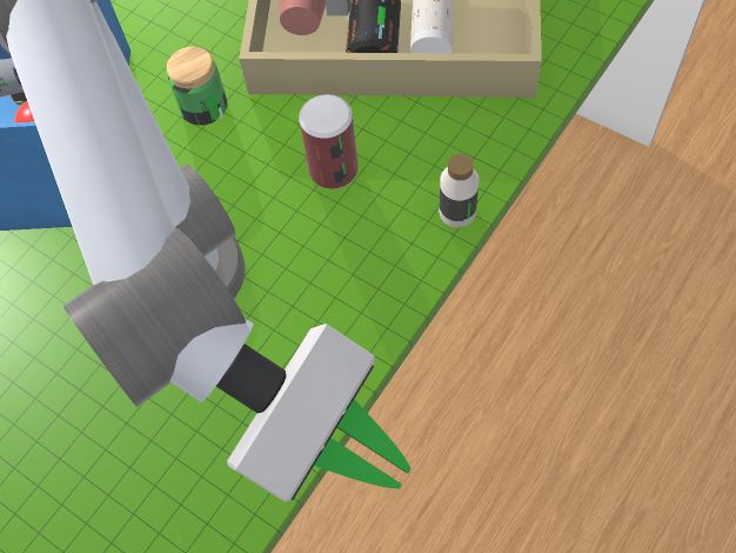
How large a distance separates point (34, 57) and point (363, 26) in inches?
23.49

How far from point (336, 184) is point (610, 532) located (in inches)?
37.49

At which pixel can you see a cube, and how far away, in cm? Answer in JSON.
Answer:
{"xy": [338, 0], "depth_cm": 126.1}

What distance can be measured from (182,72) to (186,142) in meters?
0.106

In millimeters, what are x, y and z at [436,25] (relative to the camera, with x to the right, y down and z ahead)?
(94, -343, 1261)

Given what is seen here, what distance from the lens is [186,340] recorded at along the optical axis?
718mm

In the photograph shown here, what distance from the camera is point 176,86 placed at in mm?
1213

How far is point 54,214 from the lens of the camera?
118.6 cm

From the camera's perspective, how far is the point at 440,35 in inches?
49.40

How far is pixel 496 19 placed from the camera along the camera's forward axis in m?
1.334

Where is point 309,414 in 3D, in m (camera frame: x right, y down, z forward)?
(-0.048, 0.113, 0.751)

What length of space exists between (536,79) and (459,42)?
144 mm

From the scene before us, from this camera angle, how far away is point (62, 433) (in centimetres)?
108.1

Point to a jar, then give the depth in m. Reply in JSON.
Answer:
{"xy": [196, 85], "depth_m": 1.203}

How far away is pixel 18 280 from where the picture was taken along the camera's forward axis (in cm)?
118.1

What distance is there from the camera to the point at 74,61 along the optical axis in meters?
0.741
